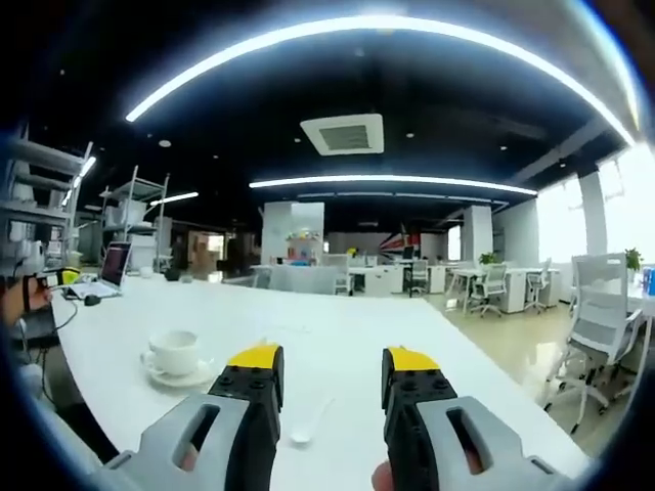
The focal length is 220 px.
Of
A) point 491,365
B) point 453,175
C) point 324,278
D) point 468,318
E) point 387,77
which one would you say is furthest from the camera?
point 453,175

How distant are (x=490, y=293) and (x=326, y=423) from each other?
12.162ft

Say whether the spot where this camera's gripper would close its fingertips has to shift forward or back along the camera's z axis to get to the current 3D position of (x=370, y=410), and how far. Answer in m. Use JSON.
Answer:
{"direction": "forward", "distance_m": 0.121}

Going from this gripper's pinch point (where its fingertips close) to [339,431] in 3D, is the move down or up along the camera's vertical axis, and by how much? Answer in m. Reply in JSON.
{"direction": "down", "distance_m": 0.184}

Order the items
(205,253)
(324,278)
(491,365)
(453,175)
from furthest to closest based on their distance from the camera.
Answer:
(205,253) > (453,175) > (324,278) > (491,365)

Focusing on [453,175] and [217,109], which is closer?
[217,109]

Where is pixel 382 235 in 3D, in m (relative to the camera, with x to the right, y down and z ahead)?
(1.250, -0.285, 5.307)

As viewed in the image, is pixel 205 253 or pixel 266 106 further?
pixel 205 253

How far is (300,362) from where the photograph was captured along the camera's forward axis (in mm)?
409

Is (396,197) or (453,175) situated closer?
(453,175)

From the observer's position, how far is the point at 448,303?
13.548 feet

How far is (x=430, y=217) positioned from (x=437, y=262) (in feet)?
3.974

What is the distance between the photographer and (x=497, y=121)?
1.765m

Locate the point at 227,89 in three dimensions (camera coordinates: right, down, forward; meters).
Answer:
(-1.135, -1.715, 1.675)

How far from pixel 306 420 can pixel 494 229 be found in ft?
23.322

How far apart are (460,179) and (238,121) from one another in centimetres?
403.6

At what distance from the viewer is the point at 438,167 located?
3372 mm

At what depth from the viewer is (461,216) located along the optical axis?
5.210 meters

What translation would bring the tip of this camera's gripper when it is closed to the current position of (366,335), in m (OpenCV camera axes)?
(0.089, 0.200, 0.458)

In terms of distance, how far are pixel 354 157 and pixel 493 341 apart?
343.9 centimetres

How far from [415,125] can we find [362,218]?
322.5cm

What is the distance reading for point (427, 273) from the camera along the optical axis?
17.697 feet

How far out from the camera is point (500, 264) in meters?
2.810

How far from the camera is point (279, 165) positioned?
3.679 metres

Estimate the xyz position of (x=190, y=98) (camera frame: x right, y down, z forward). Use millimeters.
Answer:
(-1643, -1728, 1652)

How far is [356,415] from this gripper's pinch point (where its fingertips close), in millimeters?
217

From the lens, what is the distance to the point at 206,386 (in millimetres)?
259
